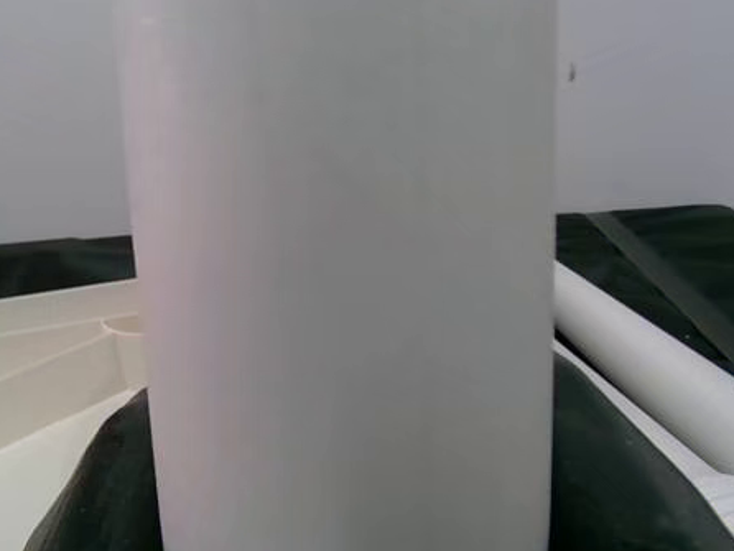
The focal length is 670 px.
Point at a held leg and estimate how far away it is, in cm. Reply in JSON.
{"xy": [343, 346], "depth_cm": 5.4}
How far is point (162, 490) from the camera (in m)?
0.061
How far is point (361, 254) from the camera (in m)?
0.054
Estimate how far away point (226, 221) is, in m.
0.055
